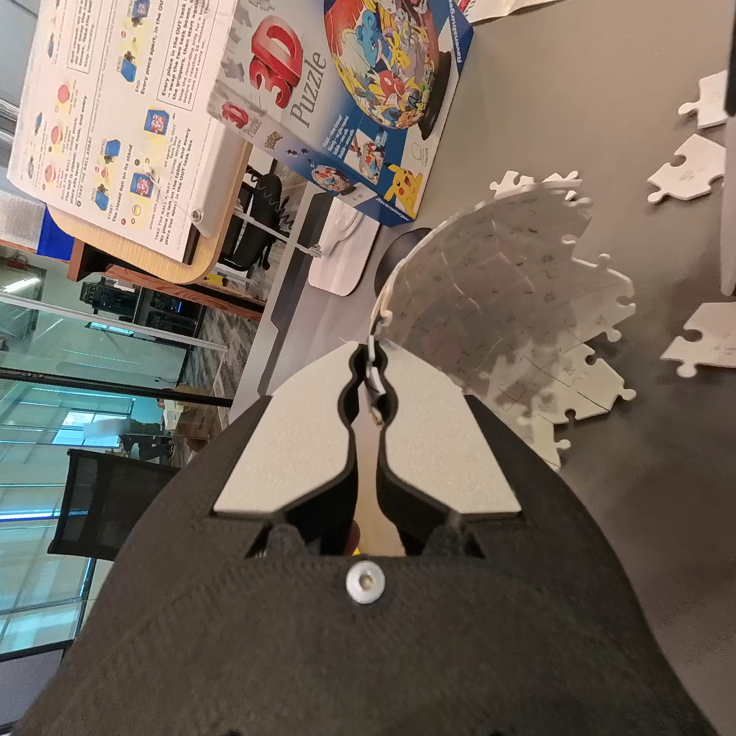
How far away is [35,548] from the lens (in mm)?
4187

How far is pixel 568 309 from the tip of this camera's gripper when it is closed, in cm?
11.0

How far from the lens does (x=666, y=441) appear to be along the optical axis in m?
0.138

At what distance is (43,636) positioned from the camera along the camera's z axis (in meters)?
3.612

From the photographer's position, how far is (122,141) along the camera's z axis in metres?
0.330

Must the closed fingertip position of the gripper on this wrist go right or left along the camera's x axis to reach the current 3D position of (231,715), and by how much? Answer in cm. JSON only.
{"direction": "left", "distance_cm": 1.7}

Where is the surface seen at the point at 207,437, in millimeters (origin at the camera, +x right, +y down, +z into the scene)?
(-1973, 858, 3788)

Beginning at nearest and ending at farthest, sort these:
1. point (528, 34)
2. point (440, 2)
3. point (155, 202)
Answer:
1. point (528, 34)
2. point (440, 2)
3. point (155, 202)

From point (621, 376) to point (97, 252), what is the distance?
6.183 feet

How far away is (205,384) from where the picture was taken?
4664 mm

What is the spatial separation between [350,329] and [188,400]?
166.1 cm

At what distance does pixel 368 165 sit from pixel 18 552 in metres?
6.529

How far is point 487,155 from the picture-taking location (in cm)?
25.7

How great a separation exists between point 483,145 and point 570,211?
0.616ft

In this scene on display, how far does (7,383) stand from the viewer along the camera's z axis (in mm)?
4523

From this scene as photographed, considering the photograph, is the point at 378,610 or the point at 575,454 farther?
the point at 575,454

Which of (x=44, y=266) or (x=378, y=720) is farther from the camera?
(x=44, y=266)

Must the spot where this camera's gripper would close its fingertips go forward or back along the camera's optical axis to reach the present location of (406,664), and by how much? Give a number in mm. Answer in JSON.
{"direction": "back", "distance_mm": 102}

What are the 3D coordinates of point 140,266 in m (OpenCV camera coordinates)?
(-0.258, -0.115, 0.350)

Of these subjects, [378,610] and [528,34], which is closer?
[378,610]

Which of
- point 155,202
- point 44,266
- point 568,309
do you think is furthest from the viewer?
point 44,266

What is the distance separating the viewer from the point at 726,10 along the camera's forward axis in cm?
15.2

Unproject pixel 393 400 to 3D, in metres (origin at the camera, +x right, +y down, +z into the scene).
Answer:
(0.008, 0.010, 0.093)

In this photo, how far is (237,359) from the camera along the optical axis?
3.537 meters

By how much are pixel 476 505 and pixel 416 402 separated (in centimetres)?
3.4

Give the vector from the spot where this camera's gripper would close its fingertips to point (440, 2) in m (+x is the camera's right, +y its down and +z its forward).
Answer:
(0.065, -0.318, 0.135)

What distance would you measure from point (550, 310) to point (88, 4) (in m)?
0.539
